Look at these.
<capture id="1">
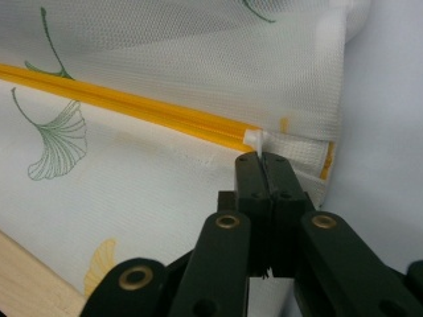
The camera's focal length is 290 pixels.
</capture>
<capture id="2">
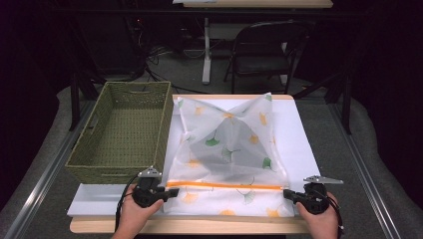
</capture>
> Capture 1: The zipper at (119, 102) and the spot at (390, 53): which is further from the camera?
zipper at (119, 102)
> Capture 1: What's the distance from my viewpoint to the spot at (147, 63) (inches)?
5.4
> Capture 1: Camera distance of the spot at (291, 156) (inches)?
4.4
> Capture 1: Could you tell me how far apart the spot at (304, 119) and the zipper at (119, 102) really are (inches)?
4.3
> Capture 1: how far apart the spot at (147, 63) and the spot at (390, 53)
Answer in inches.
4.5
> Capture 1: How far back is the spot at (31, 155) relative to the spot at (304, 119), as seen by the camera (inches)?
3.7
